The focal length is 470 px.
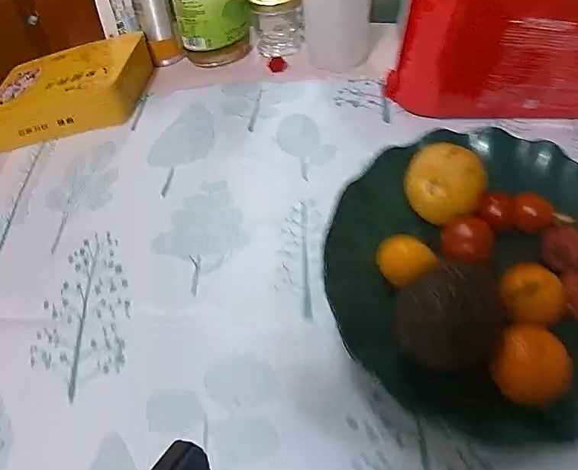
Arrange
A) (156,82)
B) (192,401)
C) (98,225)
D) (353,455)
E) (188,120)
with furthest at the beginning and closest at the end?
1. (156,82)
2. (188,120)
3. (98,225)
4. (192,401)
5. (353,455)

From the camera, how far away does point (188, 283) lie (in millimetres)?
312

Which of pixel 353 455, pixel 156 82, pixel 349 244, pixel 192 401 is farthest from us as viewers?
pixel 156 82

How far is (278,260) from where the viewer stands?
0.314 m

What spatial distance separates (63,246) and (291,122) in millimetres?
213

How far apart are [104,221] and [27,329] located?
0.337 ft

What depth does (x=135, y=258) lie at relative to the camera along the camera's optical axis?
33.1 cm

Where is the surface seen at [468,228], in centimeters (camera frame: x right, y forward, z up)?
(10.9, 27.5, 0.5)

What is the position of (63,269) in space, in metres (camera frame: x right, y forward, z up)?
(-0.177, 0.336, -0.019)

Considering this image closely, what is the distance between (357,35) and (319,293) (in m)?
0.262

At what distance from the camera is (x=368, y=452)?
0.233 m

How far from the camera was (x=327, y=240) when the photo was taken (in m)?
0.288

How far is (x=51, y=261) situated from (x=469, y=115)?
1.195 ft

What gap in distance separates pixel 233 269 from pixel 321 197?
8.3cm

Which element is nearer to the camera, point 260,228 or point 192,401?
point 192,401

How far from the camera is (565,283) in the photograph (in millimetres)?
247

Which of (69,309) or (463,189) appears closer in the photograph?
(463,189)

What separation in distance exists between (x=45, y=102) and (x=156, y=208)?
18.8 cm

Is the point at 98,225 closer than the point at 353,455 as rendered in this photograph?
No

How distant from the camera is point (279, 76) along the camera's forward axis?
0.443 meters

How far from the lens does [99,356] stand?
28.9 centimetres

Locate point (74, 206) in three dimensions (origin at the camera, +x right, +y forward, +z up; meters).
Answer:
(-0.185, 0.374, 0.030)

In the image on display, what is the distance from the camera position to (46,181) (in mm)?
400
